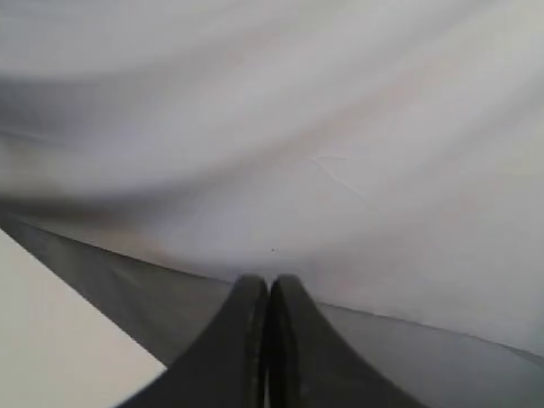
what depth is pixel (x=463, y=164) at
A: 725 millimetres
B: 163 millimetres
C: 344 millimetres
A
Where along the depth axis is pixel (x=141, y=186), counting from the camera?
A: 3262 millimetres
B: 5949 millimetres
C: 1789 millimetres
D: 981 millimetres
D
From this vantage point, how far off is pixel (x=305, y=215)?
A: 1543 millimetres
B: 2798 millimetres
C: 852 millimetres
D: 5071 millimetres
C
